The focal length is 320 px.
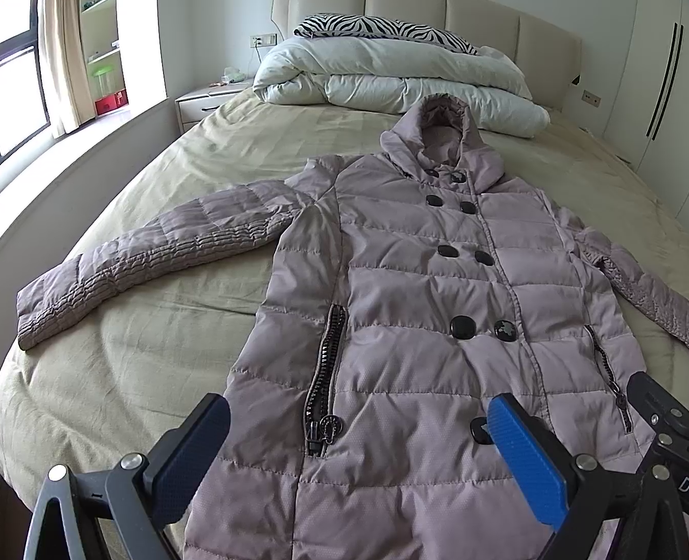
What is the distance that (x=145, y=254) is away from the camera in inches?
13.16

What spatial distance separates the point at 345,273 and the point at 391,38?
2.944ft

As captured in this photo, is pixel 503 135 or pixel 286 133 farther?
pixel 503 135

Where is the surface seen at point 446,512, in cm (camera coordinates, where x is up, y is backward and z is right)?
(-16.6, -17.2, 7.3)

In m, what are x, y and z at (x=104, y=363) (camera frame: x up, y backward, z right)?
(-0.084, -0.258, -0.261)

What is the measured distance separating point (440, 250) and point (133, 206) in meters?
0.530

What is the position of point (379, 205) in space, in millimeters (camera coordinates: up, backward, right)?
(107, -438, 48)

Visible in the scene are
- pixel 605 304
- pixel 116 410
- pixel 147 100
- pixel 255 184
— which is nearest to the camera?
pixel 116 410

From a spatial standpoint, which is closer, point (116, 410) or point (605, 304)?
point (116, 410)

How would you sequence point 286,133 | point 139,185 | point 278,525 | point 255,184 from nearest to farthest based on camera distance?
point 278,525
point 255,184
point 139,185
point 286,133

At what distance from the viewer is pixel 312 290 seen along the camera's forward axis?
32.0cm

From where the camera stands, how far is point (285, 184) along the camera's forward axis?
0.497 metres

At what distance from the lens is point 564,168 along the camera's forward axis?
0.731 metres

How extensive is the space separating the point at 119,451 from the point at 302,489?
0.580 feet

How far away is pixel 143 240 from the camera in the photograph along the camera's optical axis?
1.175ft

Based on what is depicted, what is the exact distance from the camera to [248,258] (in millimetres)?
374

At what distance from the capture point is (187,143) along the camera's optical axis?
68.1 centimetres

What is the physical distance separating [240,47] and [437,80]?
1.562m

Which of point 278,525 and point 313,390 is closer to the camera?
point 278,525

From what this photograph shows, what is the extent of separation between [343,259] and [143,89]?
6.847ft

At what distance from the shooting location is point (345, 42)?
2.583 ft

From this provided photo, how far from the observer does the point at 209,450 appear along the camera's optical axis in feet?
0.288

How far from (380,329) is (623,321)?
33.7 cm
